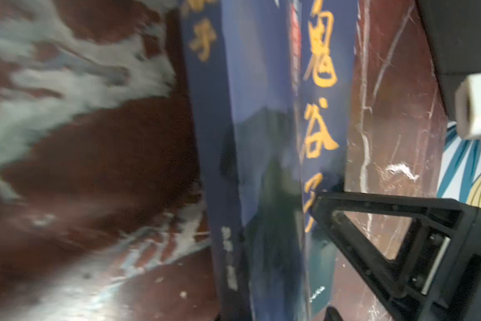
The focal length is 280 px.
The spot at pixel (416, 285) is 3.0 in above the table.
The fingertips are 2.1 in off the table.
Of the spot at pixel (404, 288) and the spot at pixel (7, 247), the spot at pixel (7, 247) is lower.
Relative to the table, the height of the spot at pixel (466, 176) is 1.2 in.
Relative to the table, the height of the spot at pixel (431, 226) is 3.1 in.
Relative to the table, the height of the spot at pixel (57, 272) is 0.0 in.
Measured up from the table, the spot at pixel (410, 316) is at 3.1 in.
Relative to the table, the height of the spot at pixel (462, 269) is 3.7 in.
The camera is 4.3 in above the table.
